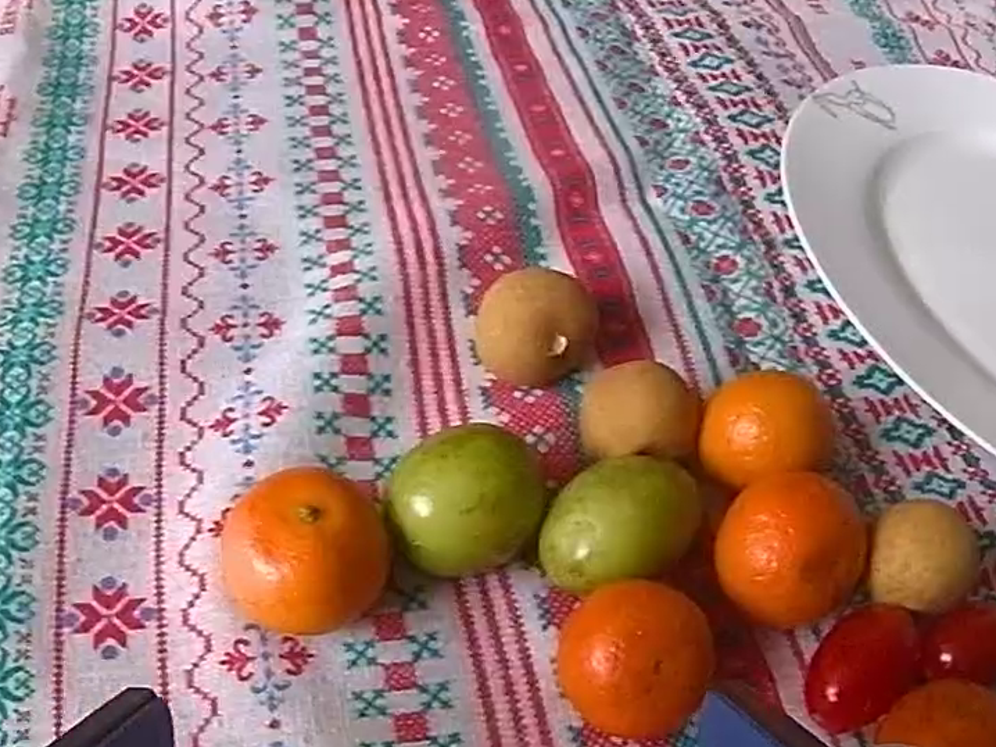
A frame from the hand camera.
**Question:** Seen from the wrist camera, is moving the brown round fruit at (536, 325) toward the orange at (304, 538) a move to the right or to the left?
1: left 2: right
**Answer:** 1

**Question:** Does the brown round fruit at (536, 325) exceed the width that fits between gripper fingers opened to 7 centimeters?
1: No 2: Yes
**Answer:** 1

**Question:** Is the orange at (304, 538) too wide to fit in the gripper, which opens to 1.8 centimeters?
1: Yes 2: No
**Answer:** 1

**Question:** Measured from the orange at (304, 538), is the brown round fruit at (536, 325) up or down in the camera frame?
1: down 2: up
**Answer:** 2

